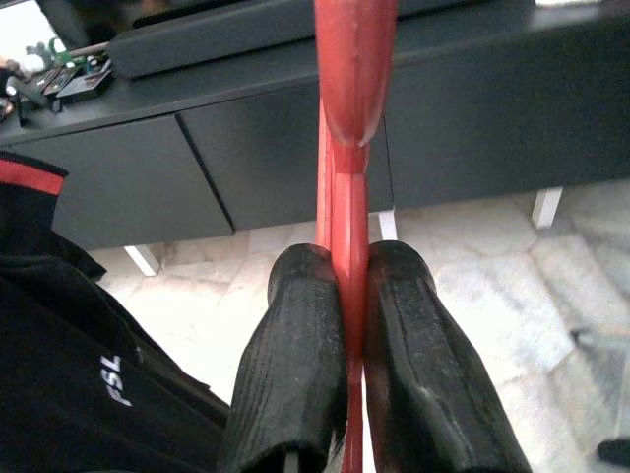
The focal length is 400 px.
How far is the point at x=30, y=139 away from the point at x=468, y=196? (in inches) A rough figure will do. Number only. Answer: 36
what depth is the point at x=468, y=196 at
(in inches) A rough figure will do. Number only. Answer: 33
From where this photo was taken, how far away is the point at x=90, y=332? (in inches) A rough figure will do. Number only. Answer: 12
Which one is less deep in the scene, the point at x=30, y=139 or the point at x=416, y=222? Answer: point at x=30, y=139
What's the distance from my viewpoint to the point at x=158, y=269? (in inches) A rough figure will do. Number only. Answer: 49
which of the point at x=286, y=254 and the point at x=347, y=79 does the camera see from farther away Answer: point at x=286, y=254
